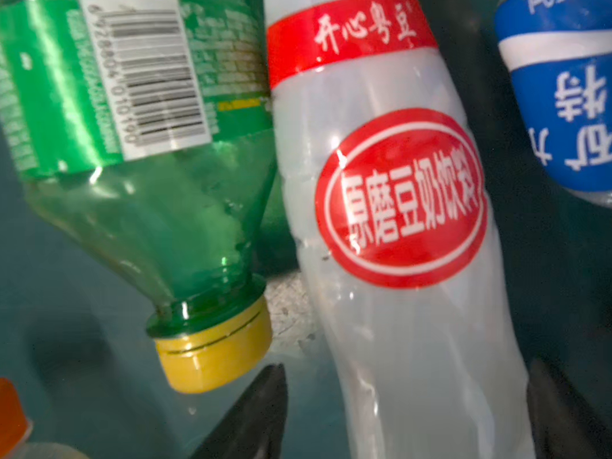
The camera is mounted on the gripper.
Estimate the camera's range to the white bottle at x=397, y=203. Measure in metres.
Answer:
0.079 m
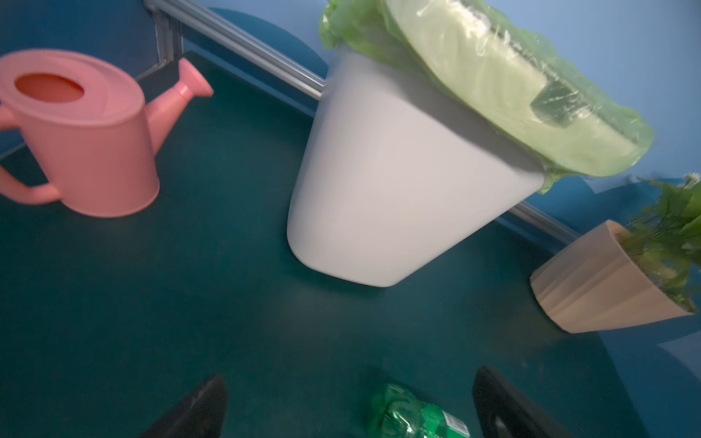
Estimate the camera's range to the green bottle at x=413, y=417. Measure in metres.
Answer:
0.254 m
